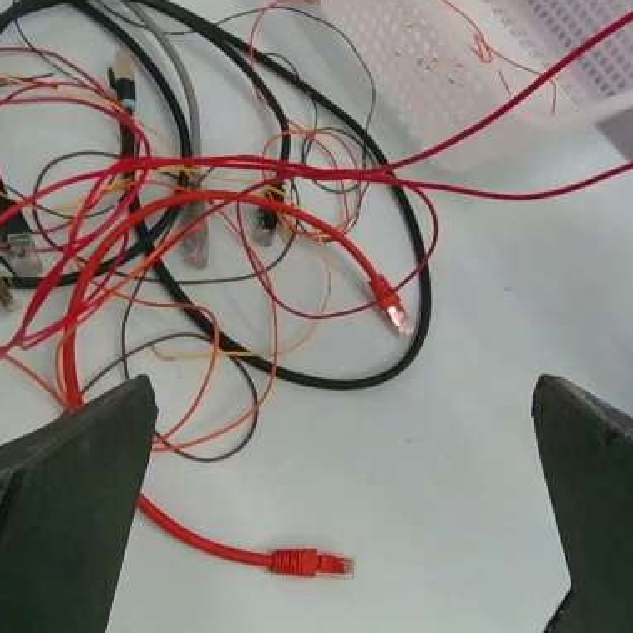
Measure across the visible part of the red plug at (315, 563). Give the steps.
Real size ≈ 4.4 cm
Opposite edges: (271, 563), (353, 563)
Size in pixels = 353 - 271 = 82 px
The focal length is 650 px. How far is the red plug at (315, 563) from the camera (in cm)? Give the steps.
Distance = focal length * real size / size in pixels = 650 * 4.4 / 82 = 34.9 cm
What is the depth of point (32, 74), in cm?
39.5
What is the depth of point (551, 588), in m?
0.397
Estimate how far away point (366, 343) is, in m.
0.418
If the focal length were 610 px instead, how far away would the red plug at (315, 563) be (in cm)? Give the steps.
Distance = focal length * real size / size in pixels = 610 * 4.4 / 82 = 32.7 cm
